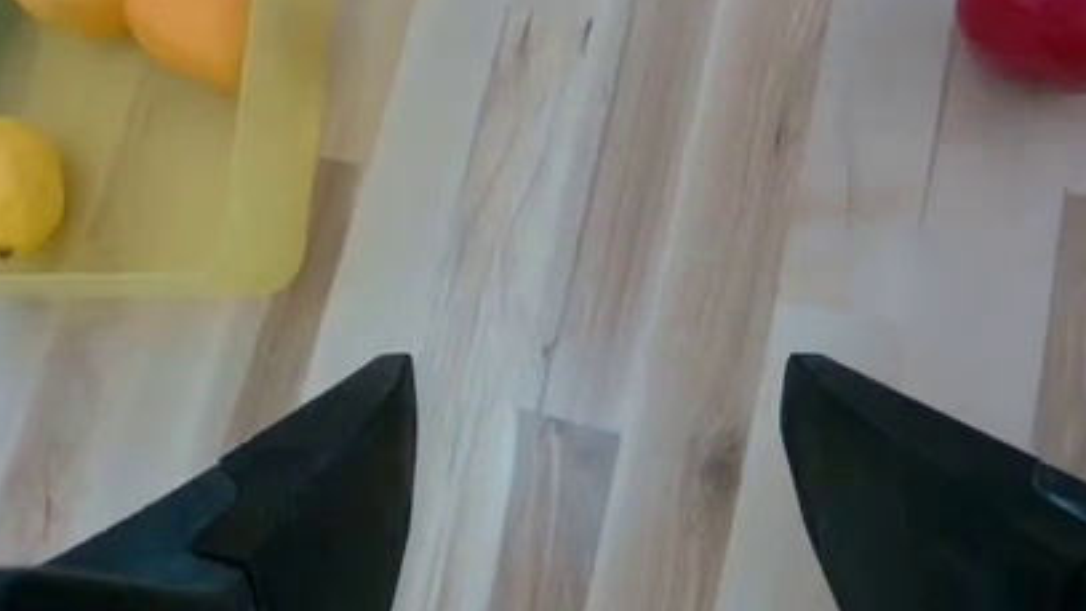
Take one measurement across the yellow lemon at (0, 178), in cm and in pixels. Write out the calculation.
Physical size ≈ 6.2 cm
Opposite edges: (0, 118), (0, 257)
Size in the image = 257 - 118 = 139 px
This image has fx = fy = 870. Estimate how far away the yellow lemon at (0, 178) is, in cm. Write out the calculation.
Depth = focal length * physical size / size in the image = 870 * 6.2 / 139 = 38.8 cm
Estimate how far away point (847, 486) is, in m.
0.088
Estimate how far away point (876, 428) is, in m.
0.082
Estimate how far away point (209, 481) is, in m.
0.073
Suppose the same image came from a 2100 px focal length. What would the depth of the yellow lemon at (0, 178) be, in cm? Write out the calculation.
Depth = focal length * physical size / size in the image = 2100 * 6.2 / 139 = 93.7 cm
